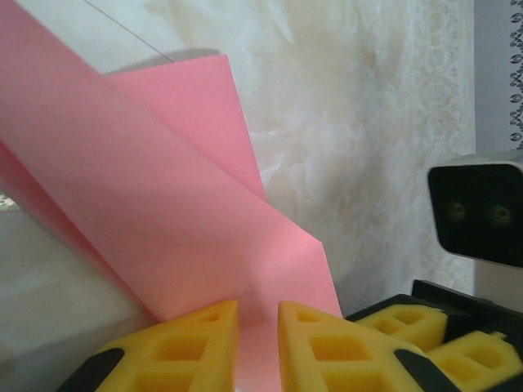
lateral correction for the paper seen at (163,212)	Left.
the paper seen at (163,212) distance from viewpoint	8 cm.
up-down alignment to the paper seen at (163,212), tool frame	Up by 4 cm.
